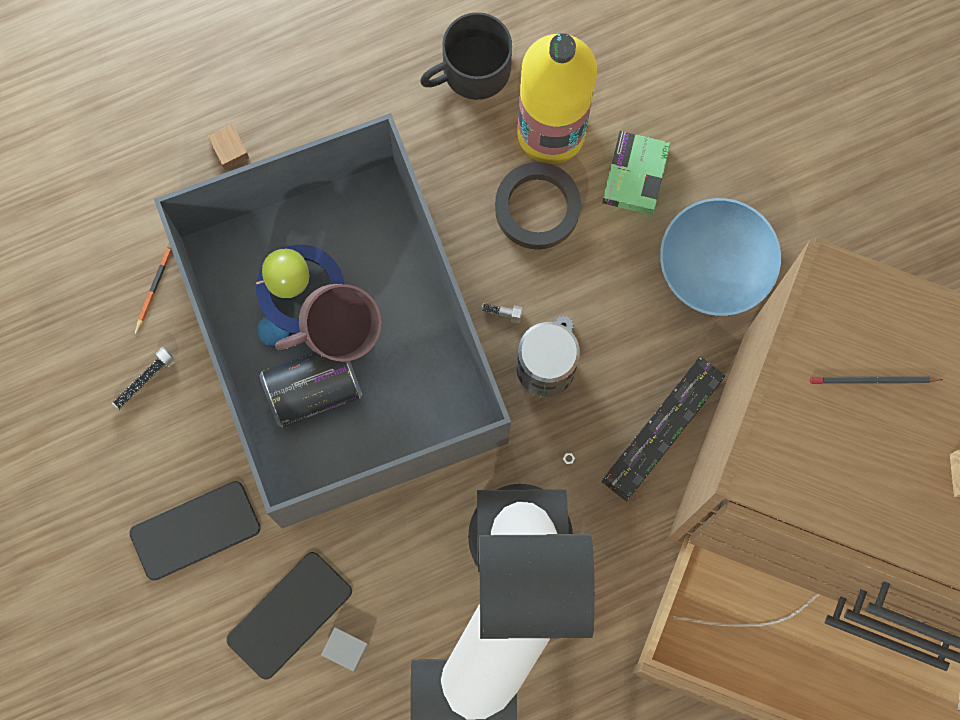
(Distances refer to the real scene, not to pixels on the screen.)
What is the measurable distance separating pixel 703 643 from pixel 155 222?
867 millimetres

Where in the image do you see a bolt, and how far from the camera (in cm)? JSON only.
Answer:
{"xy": [145, 376], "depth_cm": 234.6}

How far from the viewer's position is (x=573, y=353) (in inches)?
88.95

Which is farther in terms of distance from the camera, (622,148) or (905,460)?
(622,148)

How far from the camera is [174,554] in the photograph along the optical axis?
2313 mm

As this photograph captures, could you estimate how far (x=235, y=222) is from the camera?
94.45 inches

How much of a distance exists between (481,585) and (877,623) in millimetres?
518

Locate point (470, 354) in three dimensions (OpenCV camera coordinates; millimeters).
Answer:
(-12, -7, 2347)

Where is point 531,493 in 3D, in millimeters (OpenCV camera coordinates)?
(61, 157, 2218)

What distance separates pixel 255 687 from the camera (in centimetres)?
229.1

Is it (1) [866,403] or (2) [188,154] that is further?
(2) [188,154]

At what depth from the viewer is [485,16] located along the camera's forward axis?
2374 millimetres

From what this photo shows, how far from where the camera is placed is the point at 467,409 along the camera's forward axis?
235.4 centimetres

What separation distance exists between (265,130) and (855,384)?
903 millimetres

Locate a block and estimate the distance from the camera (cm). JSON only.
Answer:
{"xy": [228, 146], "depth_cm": 239.6}

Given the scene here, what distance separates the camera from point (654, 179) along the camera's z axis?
2.39 m

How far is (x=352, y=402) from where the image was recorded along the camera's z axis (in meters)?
2.35

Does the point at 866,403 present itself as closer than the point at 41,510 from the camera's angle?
Yes

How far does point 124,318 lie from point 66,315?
0.07 metres
